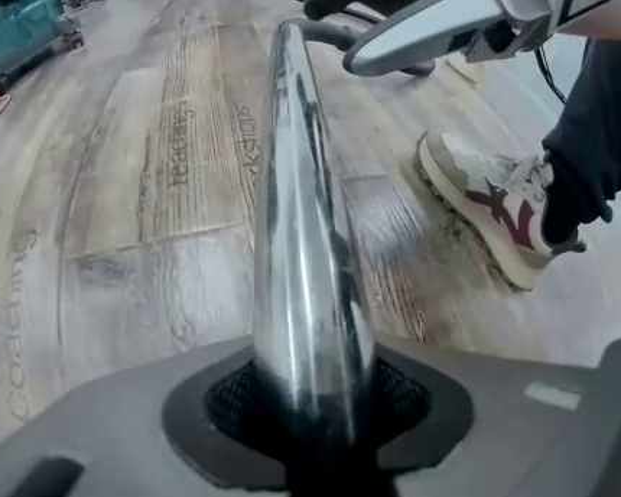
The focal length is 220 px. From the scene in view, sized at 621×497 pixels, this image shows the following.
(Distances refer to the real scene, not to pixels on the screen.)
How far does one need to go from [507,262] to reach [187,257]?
1.285 ft

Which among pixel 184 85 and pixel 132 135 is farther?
pixel 184 85

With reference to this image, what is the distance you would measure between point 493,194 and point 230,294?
327 millimetres

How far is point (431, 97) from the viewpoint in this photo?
17.41 inches

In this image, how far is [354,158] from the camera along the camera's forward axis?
274mm

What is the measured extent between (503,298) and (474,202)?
0.455 ft

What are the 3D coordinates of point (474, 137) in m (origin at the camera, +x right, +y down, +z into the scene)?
(0.393, -0.254, 0.410)

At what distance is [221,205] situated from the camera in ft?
0.67

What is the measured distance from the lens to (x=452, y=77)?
23.96 inches

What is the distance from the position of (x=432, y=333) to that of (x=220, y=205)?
0.25 metres

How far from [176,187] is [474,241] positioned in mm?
381

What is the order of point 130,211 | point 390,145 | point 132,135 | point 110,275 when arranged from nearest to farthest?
point 110,275 < point 130,211 < point 132,135 < point 390,145

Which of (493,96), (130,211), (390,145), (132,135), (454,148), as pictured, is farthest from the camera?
(493,96)

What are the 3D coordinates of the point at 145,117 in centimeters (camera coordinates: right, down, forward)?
(-22.6, -17.4, 22.2)

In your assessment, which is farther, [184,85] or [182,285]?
[184,85]

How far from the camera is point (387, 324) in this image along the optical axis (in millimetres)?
196

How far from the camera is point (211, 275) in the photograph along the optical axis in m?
0.18

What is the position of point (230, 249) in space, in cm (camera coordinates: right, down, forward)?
(-7.2, 0.1, 18.9)

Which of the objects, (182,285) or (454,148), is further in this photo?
(454,148)

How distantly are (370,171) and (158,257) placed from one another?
260 millimetres

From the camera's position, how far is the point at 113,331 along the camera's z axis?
0.451ft

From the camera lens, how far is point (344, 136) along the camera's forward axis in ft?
0.94

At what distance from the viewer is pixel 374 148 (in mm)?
293
